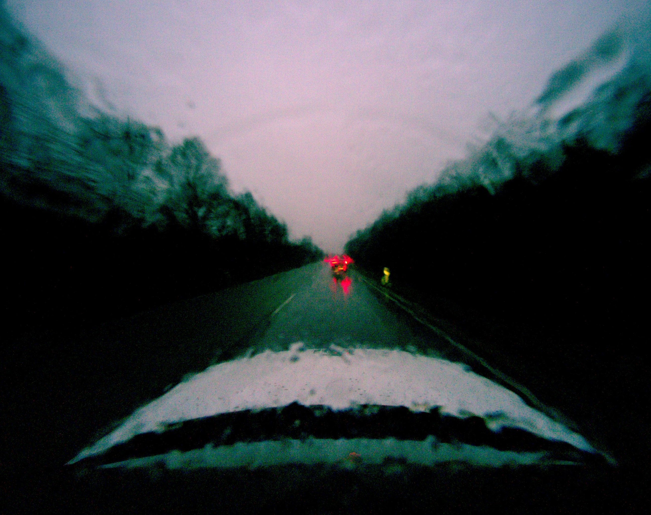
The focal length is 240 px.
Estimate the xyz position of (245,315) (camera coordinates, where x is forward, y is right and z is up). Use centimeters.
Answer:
(656, -229, -158)

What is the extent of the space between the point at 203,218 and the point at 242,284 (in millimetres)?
12568

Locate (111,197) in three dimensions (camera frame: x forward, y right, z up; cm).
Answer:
(1643, -1474, 391)

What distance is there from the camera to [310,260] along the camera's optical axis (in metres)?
64.8

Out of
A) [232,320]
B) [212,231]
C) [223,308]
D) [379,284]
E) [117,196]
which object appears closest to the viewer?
[232,320]

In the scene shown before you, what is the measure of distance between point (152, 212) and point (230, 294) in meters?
9.71

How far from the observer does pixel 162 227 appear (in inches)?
579

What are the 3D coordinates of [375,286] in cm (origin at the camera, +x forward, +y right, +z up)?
(1262, 236, -156)

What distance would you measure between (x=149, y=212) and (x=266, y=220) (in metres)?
25.4

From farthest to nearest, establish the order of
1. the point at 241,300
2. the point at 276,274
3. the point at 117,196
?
the point at 276,274, the point at 117,196, the point at 241,300

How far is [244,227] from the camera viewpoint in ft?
102

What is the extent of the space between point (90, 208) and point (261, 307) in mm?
9627

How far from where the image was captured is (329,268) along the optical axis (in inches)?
925

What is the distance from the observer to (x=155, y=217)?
15.4m

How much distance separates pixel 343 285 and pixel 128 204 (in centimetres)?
1747

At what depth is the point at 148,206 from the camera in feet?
48.2

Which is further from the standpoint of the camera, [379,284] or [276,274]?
[276,274]

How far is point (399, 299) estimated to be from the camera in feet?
29.6

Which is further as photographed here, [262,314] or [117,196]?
[117,196]

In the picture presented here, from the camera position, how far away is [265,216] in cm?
4029

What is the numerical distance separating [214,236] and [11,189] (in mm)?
13213

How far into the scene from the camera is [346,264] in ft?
77.5

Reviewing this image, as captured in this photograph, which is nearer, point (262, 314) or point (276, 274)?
point (262, 314)
